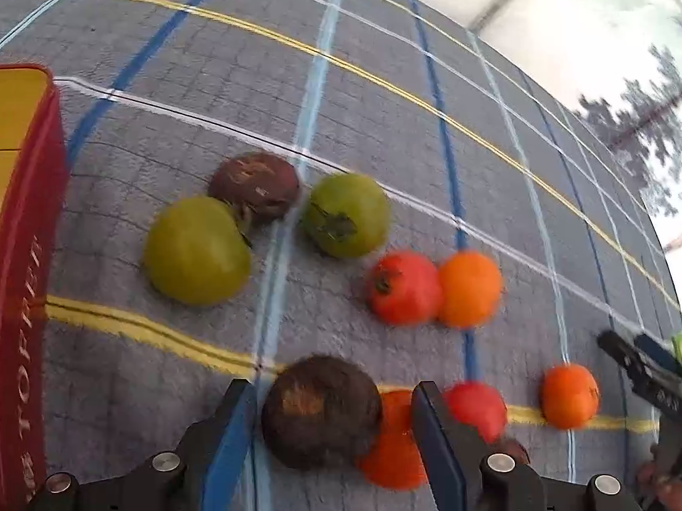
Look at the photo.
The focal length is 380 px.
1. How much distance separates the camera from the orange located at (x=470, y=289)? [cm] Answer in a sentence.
From the lens, the orange located at (x=470, y=289) is about 16.2 cm away.
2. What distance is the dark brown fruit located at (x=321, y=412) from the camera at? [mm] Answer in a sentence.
The distance between the lens and the dark brown fruit located at (x=321, y=412) is 106 mm.
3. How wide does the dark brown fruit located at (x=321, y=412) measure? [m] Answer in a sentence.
To fit around the dark brown fruit located at (x=321, y=412), the fingers should spread 0.037 m.
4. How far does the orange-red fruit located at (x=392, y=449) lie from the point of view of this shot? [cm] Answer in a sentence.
Looking through the camera, the orange-red fruit located at (x=392, y=449) is about 11.4 cm away.
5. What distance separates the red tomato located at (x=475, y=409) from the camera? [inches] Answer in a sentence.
The distance between the lens and the red tomato located at (x=475, y=409) is 5.6 in.
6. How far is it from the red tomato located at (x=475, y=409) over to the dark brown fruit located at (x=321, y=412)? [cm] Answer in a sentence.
In the real scene, the red tomato located at (x=475, y=409) and the dark brown fruit located at (x=321, y=412) are separated by 7.2 cm, point to point.
